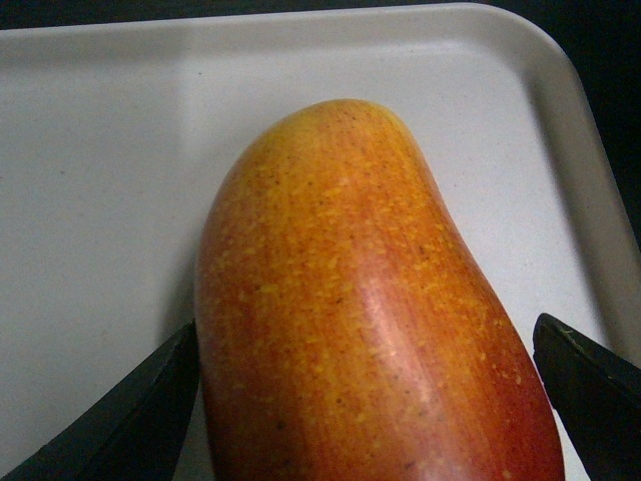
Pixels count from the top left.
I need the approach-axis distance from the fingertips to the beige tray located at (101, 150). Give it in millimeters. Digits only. 46
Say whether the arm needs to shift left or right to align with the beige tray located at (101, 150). left
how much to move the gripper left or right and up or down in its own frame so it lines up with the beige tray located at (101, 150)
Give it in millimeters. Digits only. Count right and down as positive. (-79, -34)
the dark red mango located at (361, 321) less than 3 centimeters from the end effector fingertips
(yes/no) no
